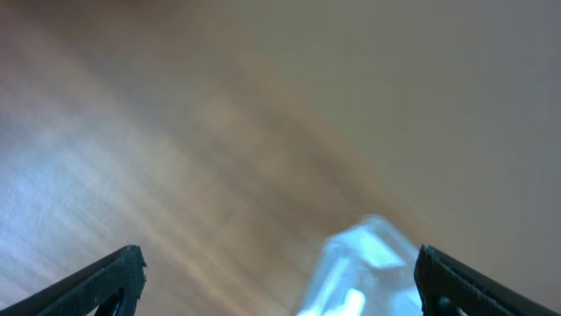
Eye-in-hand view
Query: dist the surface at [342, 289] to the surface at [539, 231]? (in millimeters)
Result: Roughly 376 millimeters.
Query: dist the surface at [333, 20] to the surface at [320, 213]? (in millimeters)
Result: Roughly 323 millimeters.
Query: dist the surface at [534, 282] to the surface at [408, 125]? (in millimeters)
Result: Roughly 429 millimeters.
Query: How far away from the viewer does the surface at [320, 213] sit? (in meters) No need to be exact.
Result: The camera is 0.49 meters from the surface at [320, 213].
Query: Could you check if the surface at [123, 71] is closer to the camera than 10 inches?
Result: nope
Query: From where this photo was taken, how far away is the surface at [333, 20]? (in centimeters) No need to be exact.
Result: Maybe 47 centimeters.
